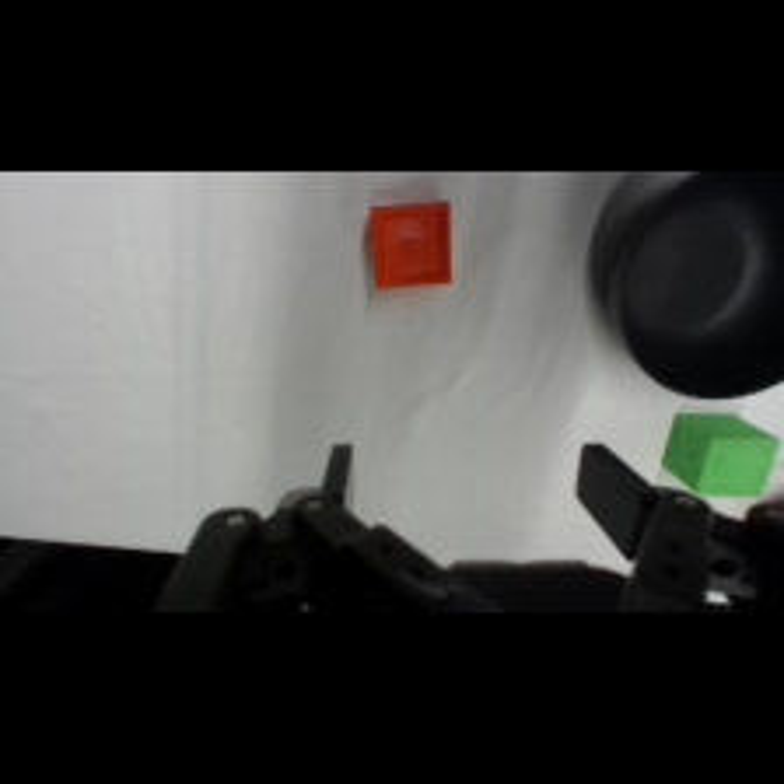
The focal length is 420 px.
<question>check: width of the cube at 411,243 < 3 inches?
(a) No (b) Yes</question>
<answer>b</answer>
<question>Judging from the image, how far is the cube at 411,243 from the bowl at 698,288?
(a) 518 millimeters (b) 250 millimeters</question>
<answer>b</answer>
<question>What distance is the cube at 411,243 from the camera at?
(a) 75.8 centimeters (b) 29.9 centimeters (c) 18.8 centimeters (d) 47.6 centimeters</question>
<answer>b</answer>
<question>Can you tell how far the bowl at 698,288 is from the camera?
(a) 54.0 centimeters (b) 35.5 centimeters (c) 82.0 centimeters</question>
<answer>b</answer>
